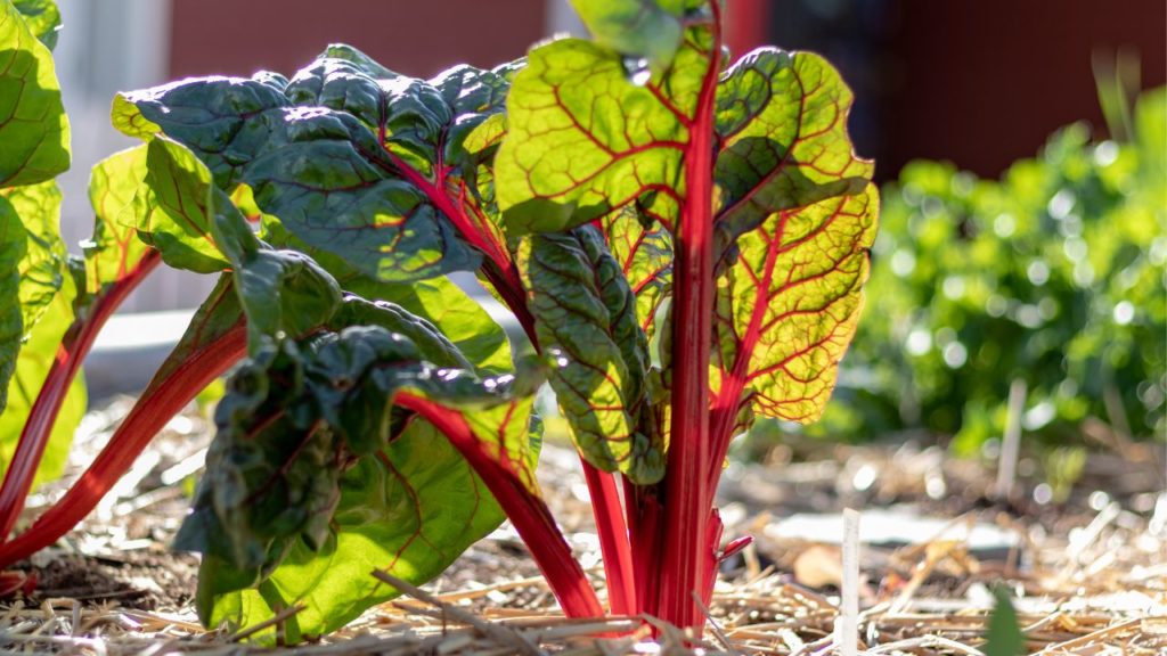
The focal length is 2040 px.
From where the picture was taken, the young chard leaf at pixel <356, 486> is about 104.7 centimeters away.
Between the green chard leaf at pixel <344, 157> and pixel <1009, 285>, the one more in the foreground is the green chard leaf at pixel <344, 157>.
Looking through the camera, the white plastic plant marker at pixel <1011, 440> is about 192.2 centimeters away.
